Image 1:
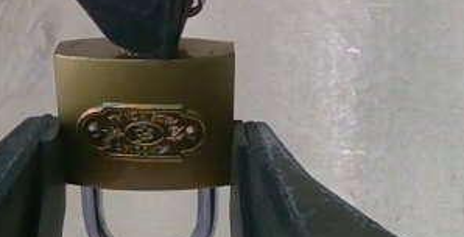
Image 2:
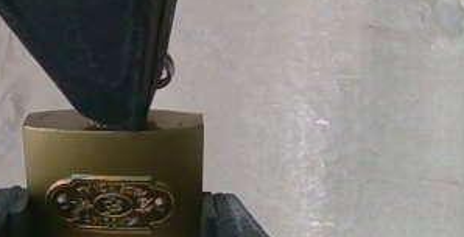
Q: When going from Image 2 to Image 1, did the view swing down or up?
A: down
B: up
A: A
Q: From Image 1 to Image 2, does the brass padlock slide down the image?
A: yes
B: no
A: A
